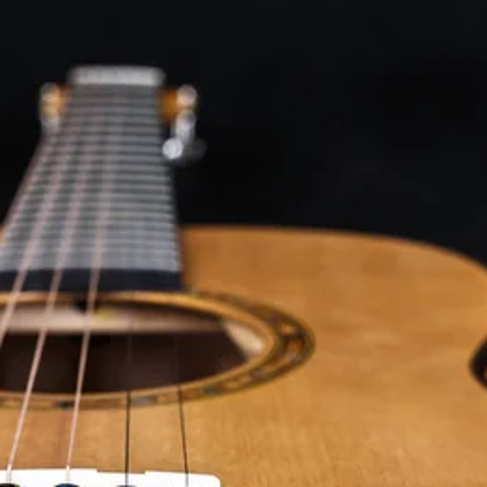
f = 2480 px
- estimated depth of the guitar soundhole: 69.8 cm.
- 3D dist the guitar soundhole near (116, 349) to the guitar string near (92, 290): 2.5 cm.
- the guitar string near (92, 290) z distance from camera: 71.5 cm.
